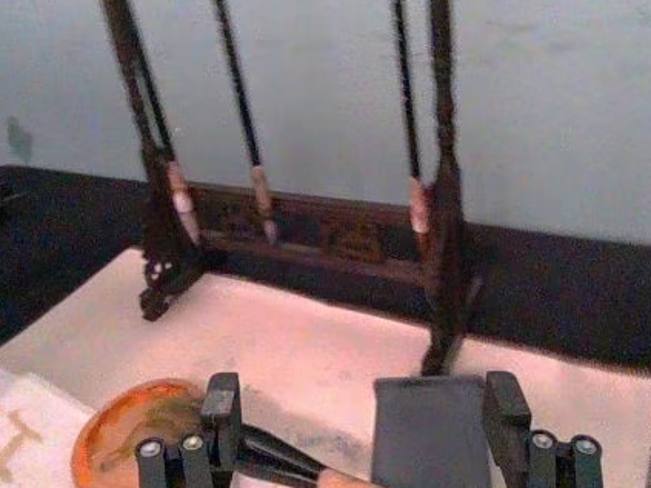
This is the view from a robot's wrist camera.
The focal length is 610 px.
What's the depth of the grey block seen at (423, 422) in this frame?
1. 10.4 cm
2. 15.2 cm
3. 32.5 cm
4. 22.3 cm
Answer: 3
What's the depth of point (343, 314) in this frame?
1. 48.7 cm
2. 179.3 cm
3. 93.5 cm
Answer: 1
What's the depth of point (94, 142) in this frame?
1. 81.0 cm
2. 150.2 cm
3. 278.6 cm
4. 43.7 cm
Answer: 1
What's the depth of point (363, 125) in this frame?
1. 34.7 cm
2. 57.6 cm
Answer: 2
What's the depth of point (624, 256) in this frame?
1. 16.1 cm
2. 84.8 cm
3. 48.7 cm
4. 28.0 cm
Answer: 3
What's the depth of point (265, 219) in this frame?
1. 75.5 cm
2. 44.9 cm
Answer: 2
